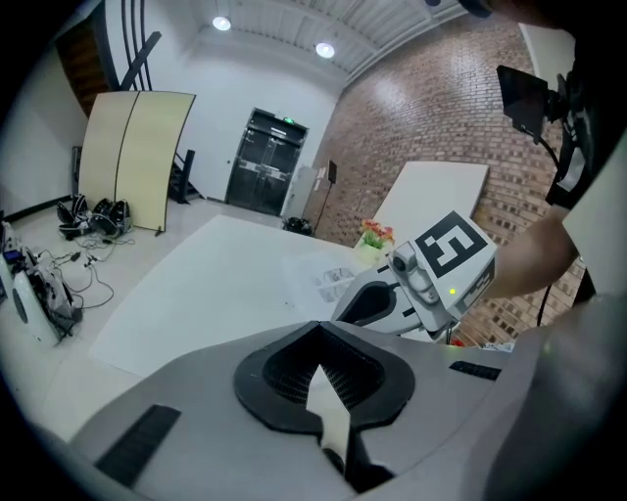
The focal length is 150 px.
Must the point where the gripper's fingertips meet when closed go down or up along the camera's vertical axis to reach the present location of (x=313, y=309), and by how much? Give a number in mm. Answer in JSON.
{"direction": "down", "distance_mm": 55}

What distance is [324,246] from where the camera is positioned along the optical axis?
656 millimetres

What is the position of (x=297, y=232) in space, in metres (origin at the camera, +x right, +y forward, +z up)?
(-0.475, 3.576, 0.393)

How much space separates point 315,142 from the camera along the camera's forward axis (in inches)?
179.55

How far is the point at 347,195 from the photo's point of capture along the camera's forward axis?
2.513 meters

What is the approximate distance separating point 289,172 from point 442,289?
5.482m

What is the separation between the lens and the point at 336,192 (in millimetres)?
2879

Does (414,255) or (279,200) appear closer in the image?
(414,255)

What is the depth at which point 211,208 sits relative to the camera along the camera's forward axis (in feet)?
11.166

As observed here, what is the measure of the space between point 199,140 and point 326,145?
393.2 centimetres

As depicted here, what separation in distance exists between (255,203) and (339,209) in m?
3.420

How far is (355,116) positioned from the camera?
9.003ft

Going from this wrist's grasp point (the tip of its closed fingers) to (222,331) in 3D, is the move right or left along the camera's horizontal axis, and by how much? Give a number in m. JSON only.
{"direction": "left", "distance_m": 0.123}

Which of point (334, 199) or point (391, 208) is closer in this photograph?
point (391, 208)

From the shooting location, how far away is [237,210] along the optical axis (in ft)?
13.646

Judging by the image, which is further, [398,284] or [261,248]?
[261,248]

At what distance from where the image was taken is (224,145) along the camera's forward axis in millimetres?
3598

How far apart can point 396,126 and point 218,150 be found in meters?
4.777

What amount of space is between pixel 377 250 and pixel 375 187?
1651 millimetres

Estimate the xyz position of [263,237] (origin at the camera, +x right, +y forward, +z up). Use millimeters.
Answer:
(-185, 493, 39)

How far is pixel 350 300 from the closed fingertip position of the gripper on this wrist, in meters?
0.084

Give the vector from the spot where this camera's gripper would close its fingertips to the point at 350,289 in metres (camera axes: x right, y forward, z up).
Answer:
(0.038, 0.088, -0.003)

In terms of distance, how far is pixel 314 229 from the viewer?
3.394 metres

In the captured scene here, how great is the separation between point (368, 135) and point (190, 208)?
13.335ft

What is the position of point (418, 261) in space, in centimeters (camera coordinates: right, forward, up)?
(10.4, 13.5, -1.4)

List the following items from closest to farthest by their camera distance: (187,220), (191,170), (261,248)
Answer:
(261,248)
(187,220)
(191,170)

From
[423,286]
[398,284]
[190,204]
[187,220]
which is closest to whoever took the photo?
[423,286]
